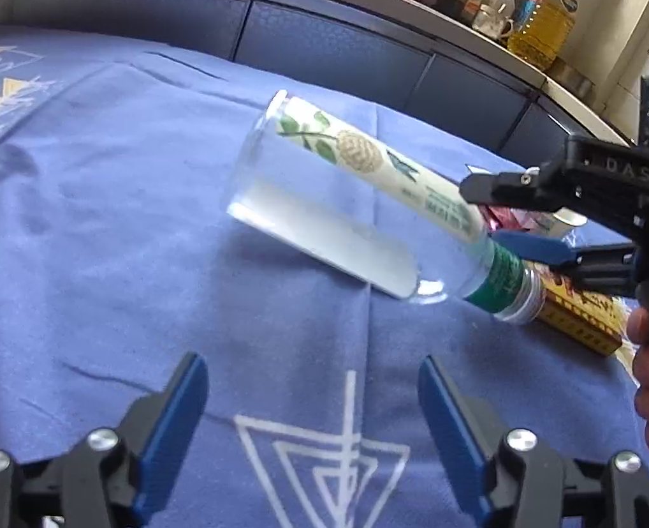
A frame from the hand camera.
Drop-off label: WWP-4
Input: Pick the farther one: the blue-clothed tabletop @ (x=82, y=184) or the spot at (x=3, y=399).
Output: The blue-clothed tabletop @ (x=82, y=184).
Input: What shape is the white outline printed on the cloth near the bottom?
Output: Nested triangles with a line through them.
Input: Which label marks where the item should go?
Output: It should go to WWP-4.
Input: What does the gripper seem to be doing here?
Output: Handling a clear container over a table.
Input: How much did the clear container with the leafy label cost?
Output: Can't tell from the photo.
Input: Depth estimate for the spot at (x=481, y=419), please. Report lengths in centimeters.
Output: Around 8.6 cm.
